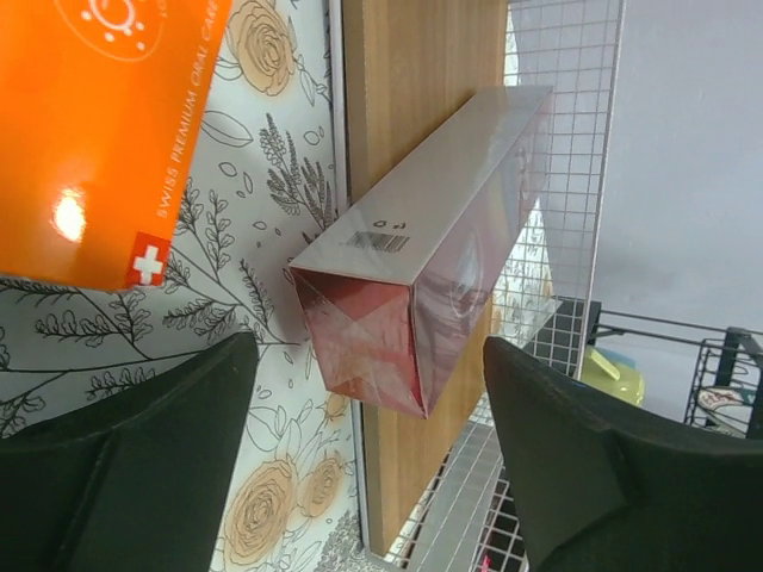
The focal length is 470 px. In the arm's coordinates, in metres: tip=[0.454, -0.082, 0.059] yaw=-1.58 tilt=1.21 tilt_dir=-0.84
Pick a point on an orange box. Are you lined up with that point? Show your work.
Orange box: pixel (104, 78)
Where the gripper would land if lowered straight down: (365, 346)
Gap right in the picture ≈ -0.081 m
Gap up in the picture ≈ 0.063 m
Picture right, in the arm's axes = (cos(yaw), sin(yaw)) = (cos(-1.58), sin(-1.58)) = (-0.009, -1.000)
Picture up, in the arm's axes = (-sin(yaw), cos(yaw)) = (1.000, -0.009)
Move = gap right · picture right + gap up · picture up = -0.081 · (-0.009, -1.000) + 0.063 · (1.000, -0.009) = (0.064, 0.080) m
Target = tip + move = (0.454, -0.082) + (0.064, 0.080) = (0.518, -0.002) m
Length of the move = √(0.064² + 0.080²) = 0.102 m
Lined up (within 0.02 m)? 0.102 ≥ 0.02, so no
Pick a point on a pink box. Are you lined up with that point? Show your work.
Pink box: pixel (396, 283)
Where the gripper would land if lowered straight down: (365, 346)
Gap right in the picture ≈ -0.015 m, ignoring height (the point only appears right of the landing spot because of the viewpoint)
Gap up in the picture ≈ 0.025 m
Picture right, in the arm's axes = (cos(yaw), sin(yaw)) = (cos(-1.58), sin(-1.58)) = (-0.009, -1.000)
Picture up, in the arm's axes = (-sin(yaw), cos(yaw)) = (1.000, -0.009)
Move = gap right · picture right + gap up · picture up = -0.015 · (-0.009, -1.000) + 0.025 · (1.000, -0.009) = (0.025, 0.015) m
Target = tip + move = (0.454, -0.082) + (0.025, 0.015) = (0.479, -0.067) m
Length of the move = √(0.025² + 0.015²) = 0.029 m
Lined up (within 0.02 m)? 0.029 ≥ 0.02, so no
